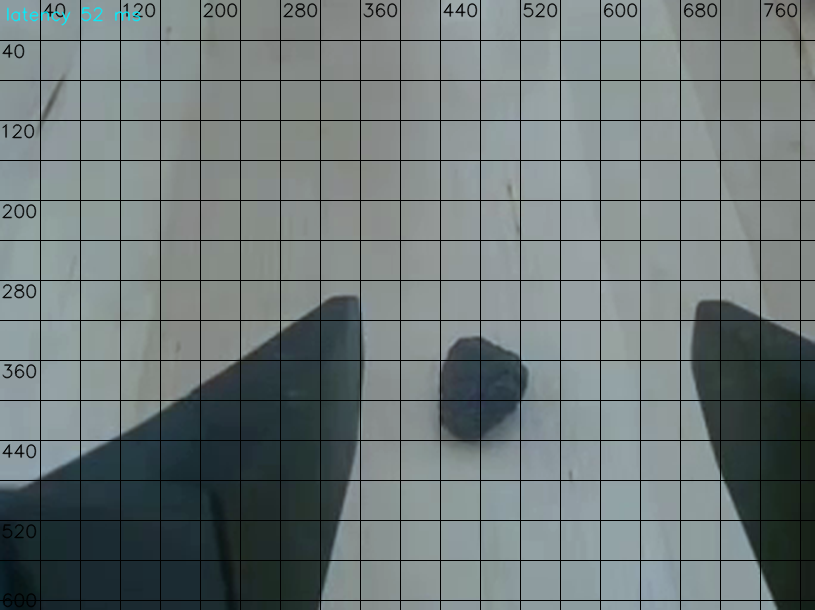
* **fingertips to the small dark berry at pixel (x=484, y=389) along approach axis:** 8.4 centimetres
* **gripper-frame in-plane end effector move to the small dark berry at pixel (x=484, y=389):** 0.2 centimetres to the left, 5.8 centimetres down
